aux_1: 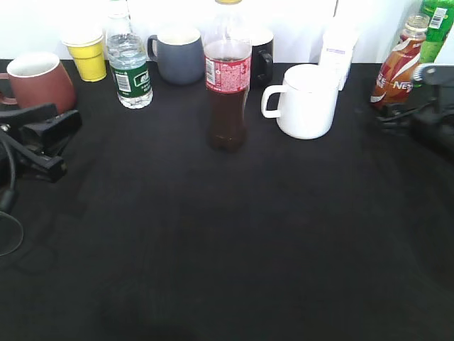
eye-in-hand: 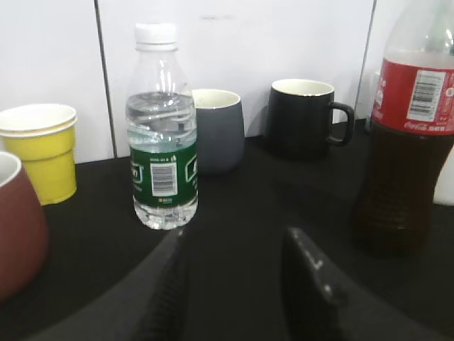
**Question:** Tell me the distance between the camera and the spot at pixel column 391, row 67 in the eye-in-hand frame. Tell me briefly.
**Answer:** Approximately 9.2 inches.

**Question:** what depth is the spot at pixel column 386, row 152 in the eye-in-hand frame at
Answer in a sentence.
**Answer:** The depth is 10.0 inches.

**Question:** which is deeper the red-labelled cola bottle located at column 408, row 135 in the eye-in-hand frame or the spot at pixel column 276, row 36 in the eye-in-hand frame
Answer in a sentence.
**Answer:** The spot at pixel column 276, row 36 in the eye-in-hand frame is further.

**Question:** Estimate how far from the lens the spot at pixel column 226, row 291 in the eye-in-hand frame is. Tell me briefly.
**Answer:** Somewhere near 9.5 inches.

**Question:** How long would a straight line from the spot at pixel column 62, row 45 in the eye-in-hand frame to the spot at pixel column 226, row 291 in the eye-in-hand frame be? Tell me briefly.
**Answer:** Just about 11.8 inches.

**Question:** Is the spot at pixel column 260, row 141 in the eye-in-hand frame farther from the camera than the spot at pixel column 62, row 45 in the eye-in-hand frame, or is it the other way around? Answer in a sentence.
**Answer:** The spot at pixel column 260, row 141 in the eye-in-hand frame is deeper.

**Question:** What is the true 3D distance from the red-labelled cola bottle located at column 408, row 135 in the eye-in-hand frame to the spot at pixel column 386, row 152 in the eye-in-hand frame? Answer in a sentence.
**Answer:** They're about 0.8 inches apart.

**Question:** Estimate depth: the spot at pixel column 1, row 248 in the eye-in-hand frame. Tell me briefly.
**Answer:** Close to 8.3 inches.

